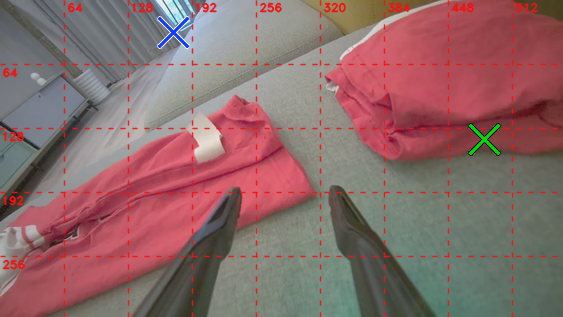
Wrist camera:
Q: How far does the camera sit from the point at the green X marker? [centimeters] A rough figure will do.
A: 13 cm
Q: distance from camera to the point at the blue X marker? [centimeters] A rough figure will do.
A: 295 cm
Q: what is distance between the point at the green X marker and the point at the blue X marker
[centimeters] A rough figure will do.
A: 381 cm
